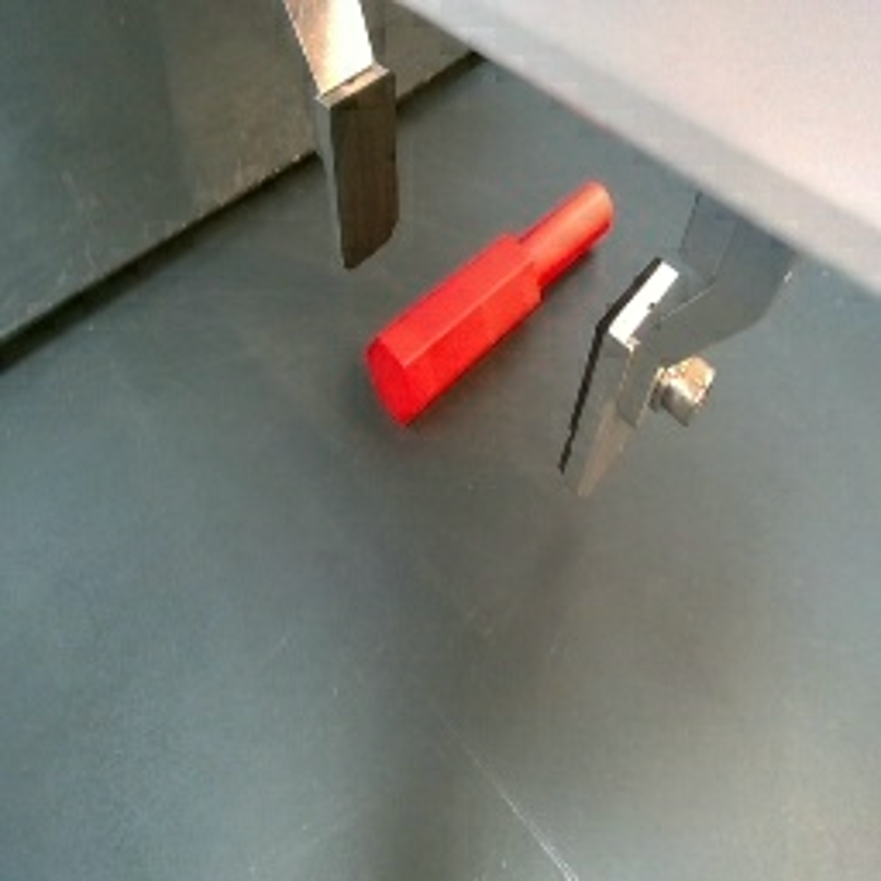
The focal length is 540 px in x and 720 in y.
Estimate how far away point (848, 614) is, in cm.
14.0
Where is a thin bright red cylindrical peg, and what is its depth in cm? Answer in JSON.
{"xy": [455, 321], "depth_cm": 15.5}
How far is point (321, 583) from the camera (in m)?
0.138
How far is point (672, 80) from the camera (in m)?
0.063
